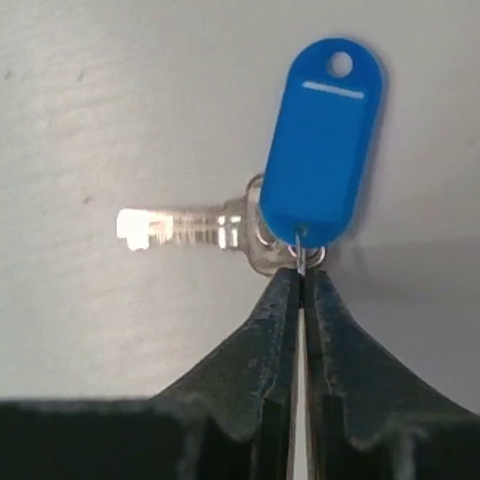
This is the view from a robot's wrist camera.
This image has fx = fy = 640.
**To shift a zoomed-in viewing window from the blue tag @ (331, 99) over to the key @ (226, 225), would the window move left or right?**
Left

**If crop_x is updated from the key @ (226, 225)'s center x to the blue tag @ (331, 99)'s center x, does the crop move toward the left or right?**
Right

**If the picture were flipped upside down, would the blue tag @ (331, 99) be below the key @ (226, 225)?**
Yes

